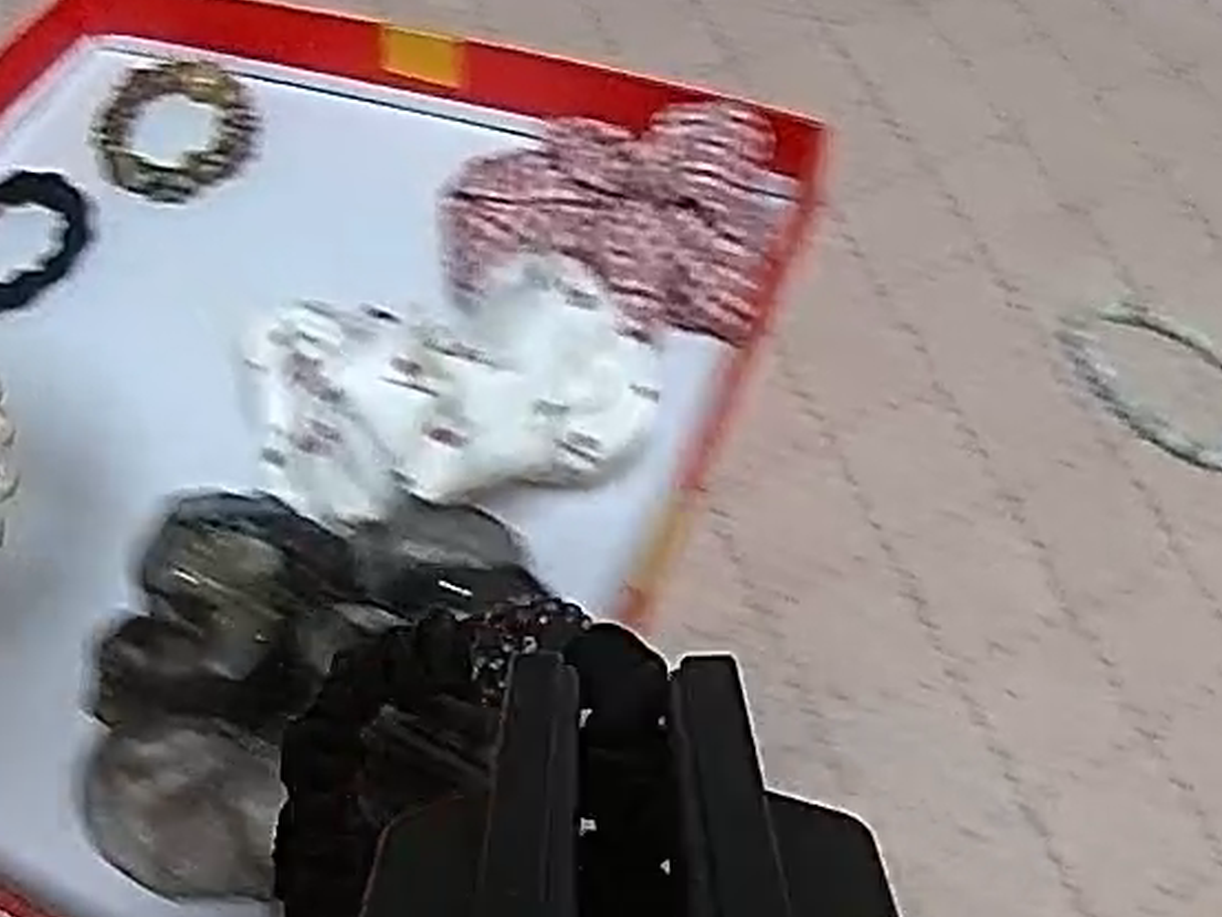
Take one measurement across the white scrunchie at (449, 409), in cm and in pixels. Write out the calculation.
Real span ≈ 8.5 cm
Edges: (258, 423), (656, 351)
Span in pixels = √((656 - 258)² + (423 - 351)²) = 404 px
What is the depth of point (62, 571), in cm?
30.2
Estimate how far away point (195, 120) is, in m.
0.407
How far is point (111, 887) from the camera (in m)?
0.251
